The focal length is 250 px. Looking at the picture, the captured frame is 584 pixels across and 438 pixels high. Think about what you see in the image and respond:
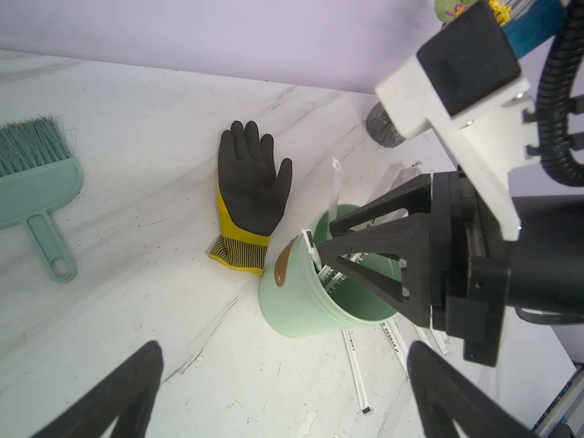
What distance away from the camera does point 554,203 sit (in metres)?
0.126

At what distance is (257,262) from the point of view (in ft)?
1.102

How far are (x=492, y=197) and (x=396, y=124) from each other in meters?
0.052

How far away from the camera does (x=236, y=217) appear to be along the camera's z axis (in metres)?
0.338

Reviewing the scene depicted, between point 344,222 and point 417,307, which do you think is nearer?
point 417,307

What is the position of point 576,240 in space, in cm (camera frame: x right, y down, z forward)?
(12.7, 0.9, 11.2)

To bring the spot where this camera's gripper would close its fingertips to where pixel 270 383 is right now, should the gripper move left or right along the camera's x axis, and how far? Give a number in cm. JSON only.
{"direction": "left", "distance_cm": 2.4}

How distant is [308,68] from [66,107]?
1.447 feet

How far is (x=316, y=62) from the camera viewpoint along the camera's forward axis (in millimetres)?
540

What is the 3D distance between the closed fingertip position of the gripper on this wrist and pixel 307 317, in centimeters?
14.8

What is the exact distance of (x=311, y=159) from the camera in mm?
471

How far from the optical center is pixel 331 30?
1.603 feet

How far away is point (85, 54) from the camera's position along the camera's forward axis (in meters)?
0.378

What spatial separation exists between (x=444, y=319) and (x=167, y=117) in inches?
16.59

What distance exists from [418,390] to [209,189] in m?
0.333

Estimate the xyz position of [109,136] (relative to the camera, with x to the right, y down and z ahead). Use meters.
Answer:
(-0.251, -0.106, 0.332)

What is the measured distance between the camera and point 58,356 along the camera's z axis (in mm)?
230

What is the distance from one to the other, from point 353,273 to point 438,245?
0.065 metres

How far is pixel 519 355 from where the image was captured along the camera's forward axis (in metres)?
0.476

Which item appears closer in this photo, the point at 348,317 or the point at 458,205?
the point at 458,205

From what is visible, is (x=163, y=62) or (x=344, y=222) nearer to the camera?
(x=344, y=222)

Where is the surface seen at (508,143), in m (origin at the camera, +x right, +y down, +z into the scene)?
(0.095, -0.031, 0.109)

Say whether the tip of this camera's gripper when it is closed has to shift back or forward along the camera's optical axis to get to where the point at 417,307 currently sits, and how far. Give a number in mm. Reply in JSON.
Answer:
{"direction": "forward", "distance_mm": 49}

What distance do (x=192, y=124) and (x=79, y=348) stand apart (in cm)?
30.9

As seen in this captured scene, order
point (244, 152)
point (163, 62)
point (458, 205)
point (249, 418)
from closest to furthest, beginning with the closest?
point (458, 205) < point (249, 418) < point (244, 152) < point (163, 62)

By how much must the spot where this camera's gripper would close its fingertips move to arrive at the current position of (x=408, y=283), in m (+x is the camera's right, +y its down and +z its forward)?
(0.069, -0.015, 0.048)

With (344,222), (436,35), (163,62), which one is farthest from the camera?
(163,62)
